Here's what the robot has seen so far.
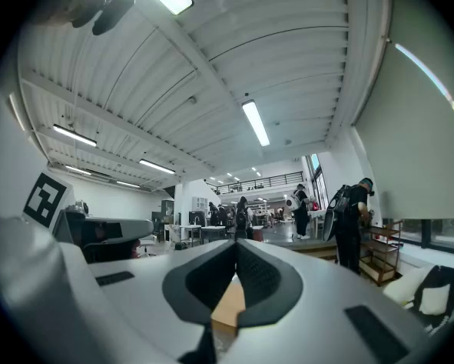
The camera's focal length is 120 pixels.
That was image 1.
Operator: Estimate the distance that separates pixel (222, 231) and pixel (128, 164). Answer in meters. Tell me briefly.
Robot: The distance of pixel (222, 231) from pixel (128, 164) is about 3.81 meters.
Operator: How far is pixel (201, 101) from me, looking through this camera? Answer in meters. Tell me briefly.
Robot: The depth at pixel (201, 101) is 1.63 meters.
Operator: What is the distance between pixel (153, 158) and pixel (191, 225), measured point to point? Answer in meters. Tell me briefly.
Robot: As the crow flies, pixel (153, 158) to pixel (191, 225) is 2.60 meters.
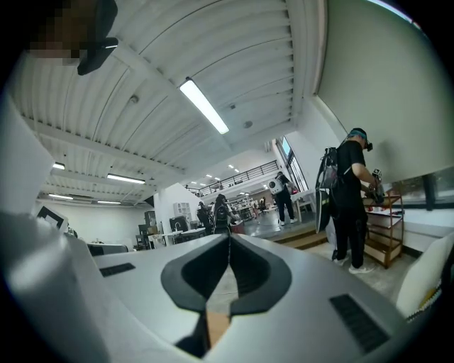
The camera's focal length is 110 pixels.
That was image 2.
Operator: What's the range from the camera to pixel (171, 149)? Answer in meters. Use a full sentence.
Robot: In this image, the depth of pixel (171, 149) is roughly 2.44 meters.
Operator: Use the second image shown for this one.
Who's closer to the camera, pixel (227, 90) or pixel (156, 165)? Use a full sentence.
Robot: In the comparison between pixel (227, 90) and pixel (156, 165), the closer to the camera is pixel (227, 90).
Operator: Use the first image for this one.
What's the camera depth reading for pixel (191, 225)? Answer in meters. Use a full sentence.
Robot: Seen from the camera, pixel (191, 225) lies at a depth of 3.97 meters.
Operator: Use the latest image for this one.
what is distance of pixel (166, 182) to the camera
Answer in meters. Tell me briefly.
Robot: The camera sees pixel (166, 182) at a depth of 3.90 meters.
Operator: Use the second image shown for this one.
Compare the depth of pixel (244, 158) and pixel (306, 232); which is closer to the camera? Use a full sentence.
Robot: Comparing pixel (244, 158) and pixel (306, 232), the smaller distance from the camera belongs to pixel (306, 232).
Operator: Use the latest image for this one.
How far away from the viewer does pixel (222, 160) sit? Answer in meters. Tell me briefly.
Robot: Looking through the camera, pixel (222, 160) is about 3.16 meters away.
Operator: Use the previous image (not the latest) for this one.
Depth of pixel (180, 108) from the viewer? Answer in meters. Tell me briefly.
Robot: Pixel (180, 108) appears at a camera distance of 1.74 meters.
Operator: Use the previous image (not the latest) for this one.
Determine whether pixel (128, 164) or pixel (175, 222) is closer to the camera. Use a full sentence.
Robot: Between pixel (128, 164) and pixel (175, 222), the one more in the foreground is pixel (128, 164).
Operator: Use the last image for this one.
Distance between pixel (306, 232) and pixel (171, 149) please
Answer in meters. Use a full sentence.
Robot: In the real scene, pixel (306, 232) and pixel (171, 149) are separated by 3.62 meters, point to point.
